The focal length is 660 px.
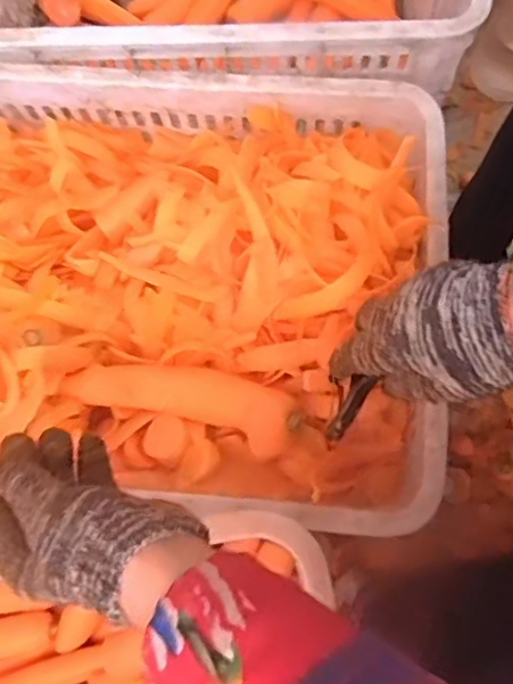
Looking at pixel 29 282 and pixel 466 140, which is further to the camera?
pixel 466 140

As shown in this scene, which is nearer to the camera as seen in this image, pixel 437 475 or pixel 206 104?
pixel 437 475

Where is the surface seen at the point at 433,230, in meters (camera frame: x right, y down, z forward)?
(0.134, -0.085, 0.486)

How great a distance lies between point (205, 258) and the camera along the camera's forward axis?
51.4 centimetres

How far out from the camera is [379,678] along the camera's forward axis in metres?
0.282

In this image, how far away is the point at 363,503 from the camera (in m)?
0.535

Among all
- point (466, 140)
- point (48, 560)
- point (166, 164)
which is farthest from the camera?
point (466, 140)

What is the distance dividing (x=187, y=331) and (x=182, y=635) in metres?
0.254

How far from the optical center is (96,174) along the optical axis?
1.964ft

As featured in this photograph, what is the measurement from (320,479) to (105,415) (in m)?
0.181

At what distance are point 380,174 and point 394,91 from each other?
0.250 feet

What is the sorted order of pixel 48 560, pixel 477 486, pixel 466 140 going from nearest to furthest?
pixel 48 560, pixel 477 486, pixel 466 140

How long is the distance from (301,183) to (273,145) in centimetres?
6.9

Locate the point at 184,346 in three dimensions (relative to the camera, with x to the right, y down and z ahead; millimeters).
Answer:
(-55, 2, 516)

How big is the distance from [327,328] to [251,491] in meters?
0.131

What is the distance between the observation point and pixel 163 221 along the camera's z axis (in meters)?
0.550

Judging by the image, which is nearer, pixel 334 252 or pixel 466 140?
pixel 334 252

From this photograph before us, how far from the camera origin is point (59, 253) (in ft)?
1.895

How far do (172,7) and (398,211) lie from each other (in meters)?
0.515

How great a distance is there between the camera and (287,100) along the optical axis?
0.540 m

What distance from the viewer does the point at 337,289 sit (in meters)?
0.485

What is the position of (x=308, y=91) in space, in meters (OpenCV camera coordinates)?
(0.044, -0.210, 0.530)

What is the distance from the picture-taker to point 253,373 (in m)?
0.512
